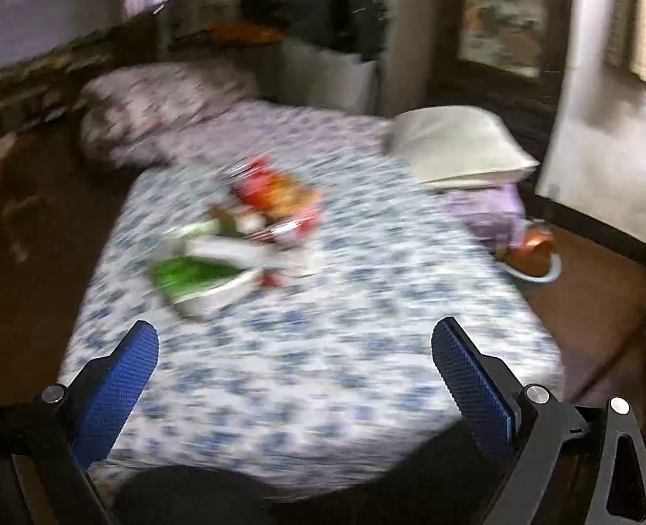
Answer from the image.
Point <263, 80> sits one hundred eighty centimetres from the camera.
Depth comparison of point <393, 357> and point <363, 118>: the farther is point <363, 118>.
The z-distance from the camera to point <189, 57> is one hundred eighty centimetres.
